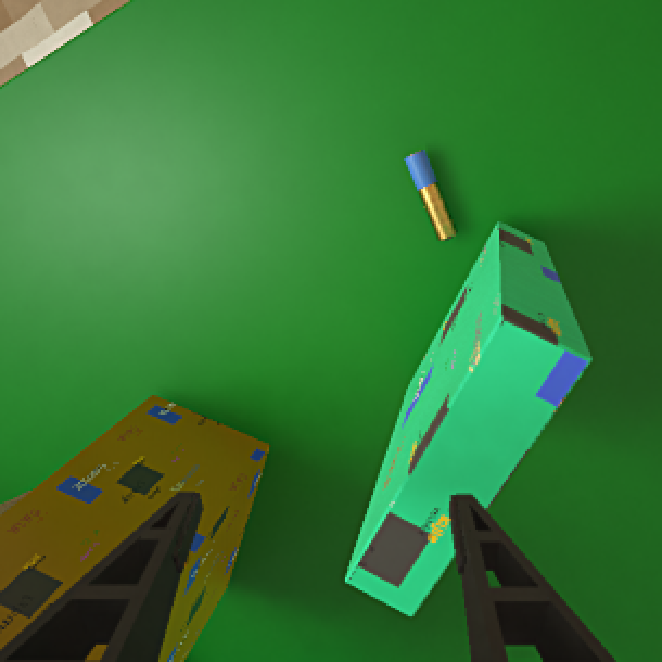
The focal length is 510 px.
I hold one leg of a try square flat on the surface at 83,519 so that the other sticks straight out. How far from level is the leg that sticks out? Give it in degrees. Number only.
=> 0
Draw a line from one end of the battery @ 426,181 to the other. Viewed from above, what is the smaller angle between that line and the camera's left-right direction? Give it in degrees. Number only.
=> 64
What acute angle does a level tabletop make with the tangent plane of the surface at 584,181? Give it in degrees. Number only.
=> 0
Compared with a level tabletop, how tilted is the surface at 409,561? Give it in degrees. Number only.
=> 0
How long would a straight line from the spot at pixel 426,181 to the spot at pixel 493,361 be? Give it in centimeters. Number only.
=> 13
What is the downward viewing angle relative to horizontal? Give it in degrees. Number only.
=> 62
